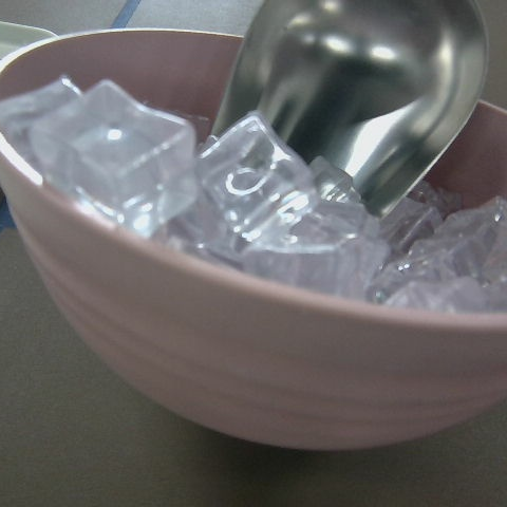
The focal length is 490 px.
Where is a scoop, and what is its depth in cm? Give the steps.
Location: (407, 58)
Edges: (253, 22), (462, 126)
Size in the image = sqrt((462 - 253)^2 + (126 - 22)^2) = 233 px
Real size ≈ 9.3 cm
Depth = focal length * real size / size in the image = 490 * 9.3 / 233 = 19.6 cm
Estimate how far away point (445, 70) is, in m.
0.185
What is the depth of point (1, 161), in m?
0.103
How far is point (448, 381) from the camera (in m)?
0.101
